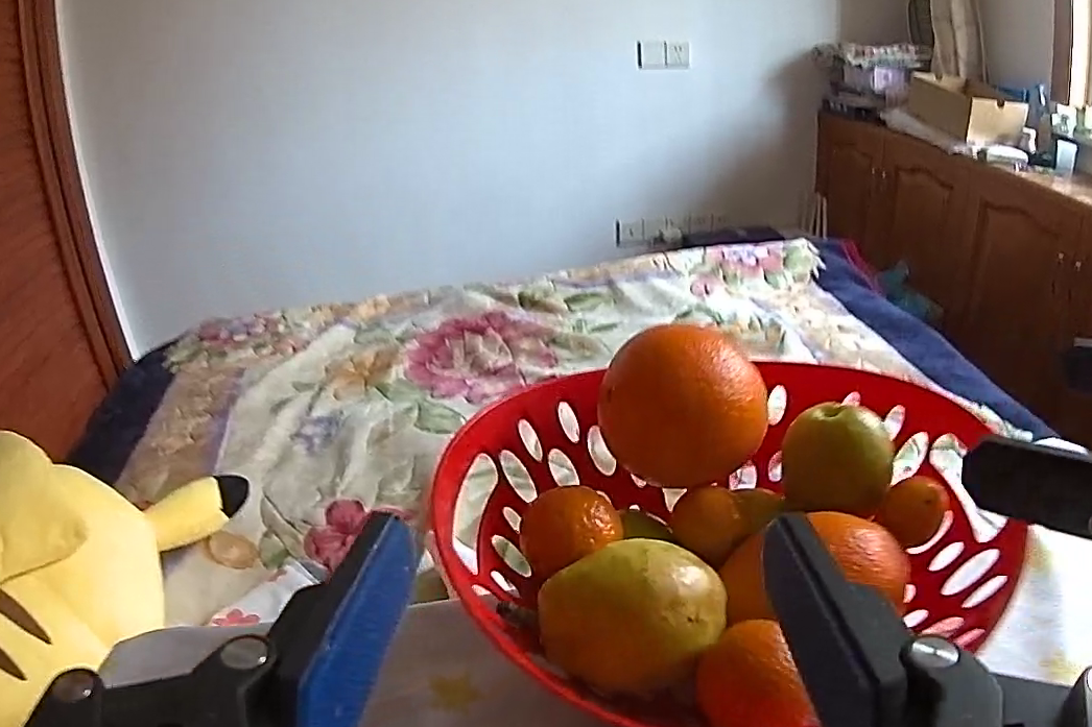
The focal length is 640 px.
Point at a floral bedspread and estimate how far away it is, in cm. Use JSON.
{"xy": [407, 344], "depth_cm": 113.1}
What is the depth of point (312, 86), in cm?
167.8
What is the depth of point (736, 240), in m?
2.122
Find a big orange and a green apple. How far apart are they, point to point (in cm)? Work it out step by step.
Big orange: at (684, 404), depth ≈ 28.2 cm
Green apple: at (836, 456), depth ≈ 27.1 cm
Gap in the image plane ≈ 7.3 cm
Depth gap = 28.2 − 27.1 = 1.1 cm
Straight-line distance = √(gap in the image plane² + depth gap²) = √(7.3² + 1.1²) = 7.4 cm
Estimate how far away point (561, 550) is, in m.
0.256
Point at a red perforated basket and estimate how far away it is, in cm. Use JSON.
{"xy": [492, 440], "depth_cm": 28.6}
